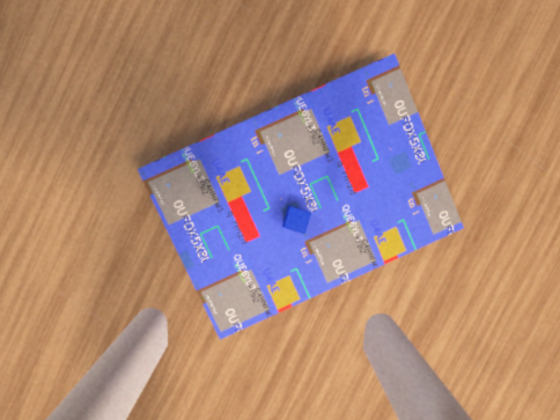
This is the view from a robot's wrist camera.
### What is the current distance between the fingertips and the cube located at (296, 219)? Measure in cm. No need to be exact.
11 cm

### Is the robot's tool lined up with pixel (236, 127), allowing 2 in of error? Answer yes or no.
no

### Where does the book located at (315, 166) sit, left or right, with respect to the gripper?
right

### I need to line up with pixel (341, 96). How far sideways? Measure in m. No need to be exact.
0.06 m right

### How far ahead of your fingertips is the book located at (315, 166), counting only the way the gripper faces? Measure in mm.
131 mm

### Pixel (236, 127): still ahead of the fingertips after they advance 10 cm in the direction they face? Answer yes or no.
yes

